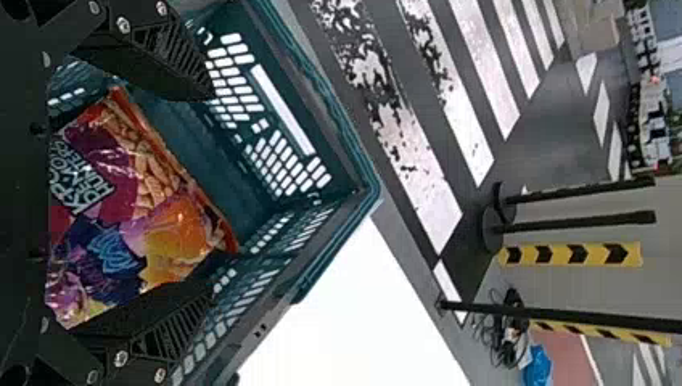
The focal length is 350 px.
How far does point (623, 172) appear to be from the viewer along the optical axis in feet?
22.388

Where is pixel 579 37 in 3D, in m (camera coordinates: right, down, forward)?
(3.621, -2.335, 5.240)

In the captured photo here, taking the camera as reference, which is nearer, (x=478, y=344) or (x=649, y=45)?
(x=478, y=344)

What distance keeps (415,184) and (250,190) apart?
161.7 cm

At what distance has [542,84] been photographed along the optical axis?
12.872ft

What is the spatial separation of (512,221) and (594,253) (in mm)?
687

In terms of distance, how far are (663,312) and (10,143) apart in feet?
9.131

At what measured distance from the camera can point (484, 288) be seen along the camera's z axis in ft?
7.500

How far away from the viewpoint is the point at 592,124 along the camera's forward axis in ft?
18.321

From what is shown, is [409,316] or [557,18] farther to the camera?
[557,18]

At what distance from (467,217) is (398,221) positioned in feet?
2.425

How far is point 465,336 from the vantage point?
80.58 inches

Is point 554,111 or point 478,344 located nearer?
point 478,344

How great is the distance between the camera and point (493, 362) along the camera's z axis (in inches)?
86.98

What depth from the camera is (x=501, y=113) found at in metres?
2.946

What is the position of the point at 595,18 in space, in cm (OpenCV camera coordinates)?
(431.6, -293.5, 585.2)

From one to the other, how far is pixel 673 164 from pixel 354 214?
32.230 ft

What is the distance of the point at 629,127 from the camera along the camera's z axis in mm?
7835

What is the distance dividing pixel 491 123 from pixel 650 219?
4.184 feet

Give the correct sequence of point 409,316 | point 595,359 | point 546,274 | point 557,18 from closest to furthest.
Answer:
point 409,316
point 546,274
point 595,359
point 557,18

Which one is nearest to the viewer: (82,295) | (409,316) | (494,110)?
(82,295)

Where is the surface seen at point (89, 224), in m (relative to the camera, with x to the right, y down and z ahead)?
(-0.178, 0.023, 0.245)

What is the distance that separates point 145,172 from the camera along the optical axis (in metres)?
0.275
